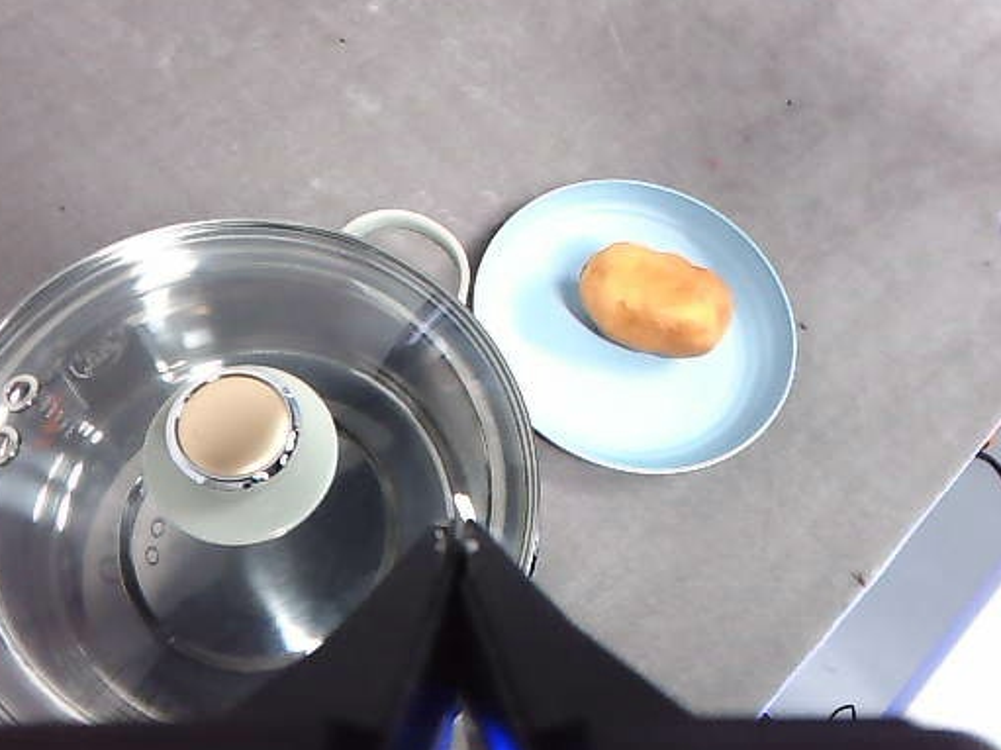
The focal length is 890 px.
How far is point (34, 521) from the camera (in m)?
0.378
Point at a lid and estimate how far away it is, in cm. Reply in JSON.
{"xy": [47, 406], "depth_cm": 38.0}
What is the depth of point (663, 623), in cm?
49.5
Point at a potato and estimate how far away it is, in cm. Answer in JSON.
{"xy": [657, 298], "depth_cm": 51.2}
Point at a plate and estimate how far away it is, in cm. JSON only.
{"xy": [676, 410], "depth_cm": 53.9}
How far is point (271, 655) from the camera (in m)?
0.421
